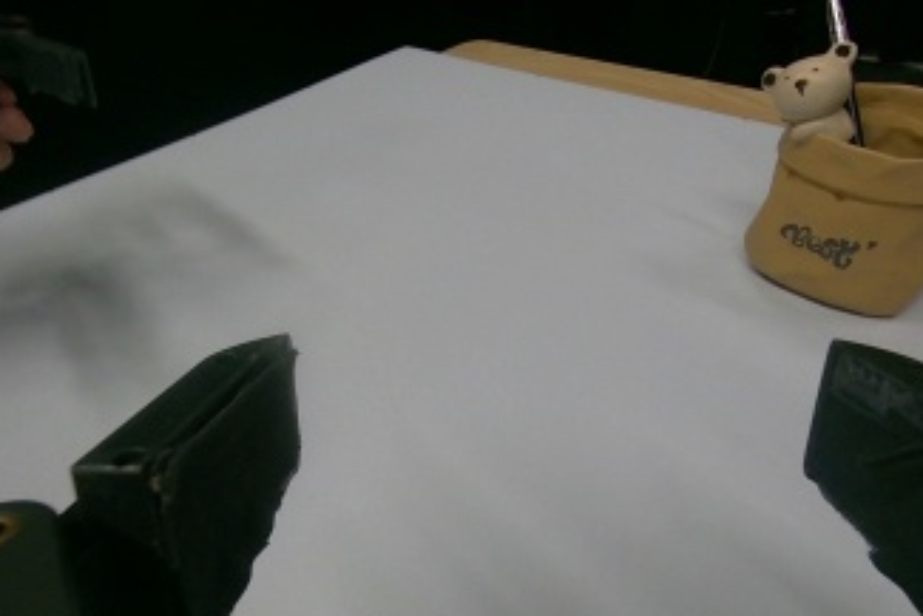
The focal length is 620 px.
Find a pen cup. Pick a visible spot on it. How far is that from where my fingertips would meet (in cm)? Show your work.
Where the fingertips would meet: at (539, 376), depth ~ 11.2 cm
Pen cup: at (856, 225), depth ~ 24.9 cm
Forward = object depth - fingertip depth = 24.9 - 11.2 = 13.7 cm
Right of the fingertips ~ 14.0 cm
Down from the fingertips ~ -5.3 cm
Distance = sqrt(forward**2 + right**2 + down**2) = sqrt(13.7**2 + 14.0**2 + (-5.3)**2) = 20.3 cm
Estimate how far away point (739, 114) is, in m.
0.482
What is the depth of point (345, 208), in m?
0.417
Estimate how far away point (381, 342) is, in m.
0.308
